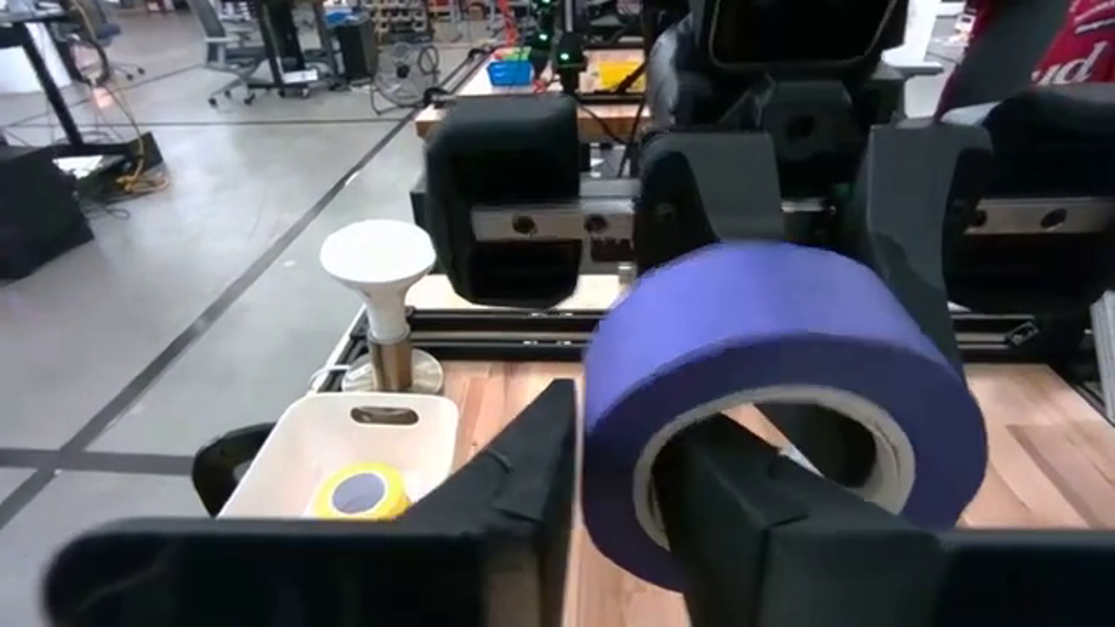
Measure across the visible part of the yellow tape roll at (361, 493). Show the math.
True size ≈ 6.5 cm
Edges: (317, 492), (405, 492)
Apparent size = 405 - 317 = 88 px
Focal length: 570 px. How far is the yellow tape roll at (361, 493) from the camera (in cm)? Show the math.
Distance = focal length × true size / apparent size = 570 × 6.5 / 88 = 42.1 cm
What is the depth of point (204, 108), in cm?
515.7
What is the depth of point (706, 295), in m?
0.093
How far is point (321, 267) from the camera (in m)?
2.791
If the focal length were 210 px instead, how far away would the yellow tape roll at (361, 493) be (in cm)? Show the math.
Distance = focal length × true size / apparent size = 210 × 6.5 / 88 = 15.5 cm
